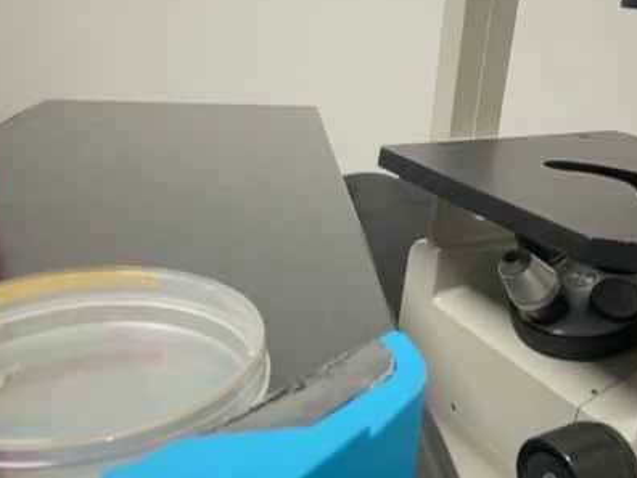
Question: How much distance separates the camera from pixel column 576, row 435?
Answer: Estimated at 29.9 centimeters.

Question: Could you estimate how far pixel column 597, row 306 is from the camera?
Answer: Somewhere near 34.3 centimeters.

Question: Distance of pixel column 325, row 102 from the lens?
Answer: Maybe 110.6 centimeters.

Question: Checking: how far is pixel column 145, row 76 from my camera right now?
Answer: 108.0 centimeters, roughly.

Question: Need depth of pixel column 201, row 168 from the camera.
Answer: It's 43.9 centimeters away.

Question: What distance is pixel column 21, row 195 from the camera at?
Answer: It's roughly 37.0 centimeters from the lens.

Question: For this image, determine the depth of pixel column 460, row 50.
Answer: 44.0 centimeters.

